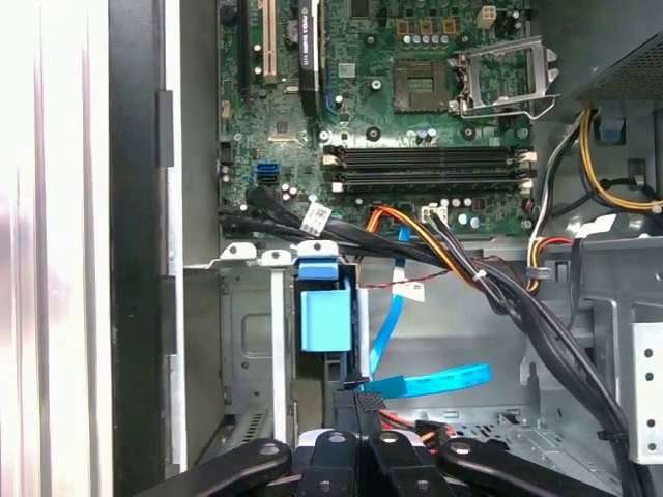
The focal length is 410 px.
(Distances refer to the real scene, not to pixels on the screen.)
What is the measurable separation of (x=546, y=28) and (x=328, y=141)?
0.610 ft

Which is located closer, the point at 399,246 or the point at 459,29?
the point at 399,246

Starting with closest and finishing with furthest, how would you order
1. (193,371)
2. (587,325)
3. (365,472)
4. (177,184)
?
(365,472)
(177,184)
(193,371)
(587,325)

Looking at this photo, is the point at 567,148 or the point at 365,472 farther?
the point at 567,148

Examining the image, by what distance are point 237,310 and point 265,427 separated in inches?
3.60

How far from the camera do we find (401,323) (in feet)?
1.10

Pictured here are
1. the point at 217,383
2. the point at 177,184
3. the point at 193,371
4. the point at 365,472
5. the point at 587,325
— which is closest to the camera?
the point at 365,472

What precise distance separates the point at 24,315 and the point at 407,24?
0.39m

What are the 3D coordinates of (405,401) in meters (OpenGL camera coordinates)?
(0.062, -0.120, -0.333)

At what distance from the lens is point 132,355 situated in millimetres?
159

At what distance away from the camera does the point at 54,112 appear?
33.7cm

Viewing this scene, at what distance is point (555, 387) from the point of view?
0.27 meters

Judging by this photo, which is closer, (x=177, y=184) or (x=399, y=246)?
(x=177, y=184)

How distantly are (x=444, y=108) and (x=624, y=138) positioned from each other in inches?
6.03

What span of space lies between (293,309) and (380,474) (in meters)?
0.09

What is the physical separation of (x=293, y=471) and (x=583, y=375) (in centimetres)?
18.1

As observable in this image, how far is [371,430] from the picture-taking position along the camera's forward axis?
5.32 inches

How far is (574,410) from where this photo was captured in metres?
0.28

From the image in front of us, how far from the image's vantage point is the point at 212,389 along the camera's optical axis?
0.29 m

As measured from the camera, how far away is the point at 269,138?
319 mm

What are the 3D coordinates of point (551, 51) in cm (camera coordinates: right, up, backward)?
(16.3, 14.8, -29.8)

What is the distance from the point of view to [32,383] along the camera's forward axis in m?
0.33

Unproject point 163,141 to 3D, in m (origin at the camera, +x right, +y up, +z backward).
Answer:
(-0.067, 0.045, -0.165)
